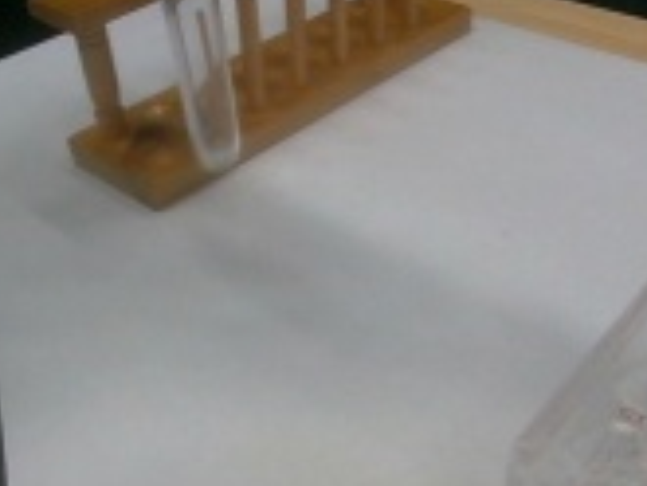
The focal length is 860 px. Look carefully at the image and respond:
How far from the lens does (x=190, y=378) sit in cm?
30.3

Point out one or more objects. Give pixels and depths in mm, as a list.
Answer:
- wooden test-tube rack [296,88]: 439 mm

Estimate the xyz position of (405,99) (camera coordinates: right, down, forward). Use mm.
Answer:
(44, -75, 457)

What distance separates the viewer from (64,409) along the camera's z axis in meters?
0.29

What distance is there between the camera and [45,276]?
1.169ft

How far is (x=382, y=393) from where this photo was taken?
0.29 metres

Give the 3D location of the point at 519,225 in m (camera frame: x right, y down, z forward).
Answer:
(0.083, -0.007, 0.363)

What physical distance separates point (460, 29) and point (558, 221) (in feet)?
0.62

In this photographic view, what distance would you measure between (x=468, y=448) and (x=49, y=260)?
0.650 feet

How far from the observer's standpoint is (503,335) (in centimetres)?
31.0

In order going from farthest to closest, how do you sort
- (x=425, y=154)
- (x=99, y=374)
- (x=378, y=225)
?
(x=425, y=154) > (x=378, y=225) > (x=99, y=374)

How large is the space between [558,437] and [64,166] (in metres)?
0.31

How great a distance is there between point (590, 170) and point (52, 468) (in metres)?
0.26

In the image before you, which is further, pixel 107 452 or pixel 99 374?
pixel 99 374

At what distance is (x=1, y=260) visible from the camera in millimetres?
367

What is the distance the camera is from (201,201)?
39.3 centimetres

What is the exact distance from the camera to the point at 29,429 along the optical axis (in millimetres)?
288

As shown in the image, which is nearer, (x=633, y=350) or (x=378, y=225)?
(x=633, y=350)
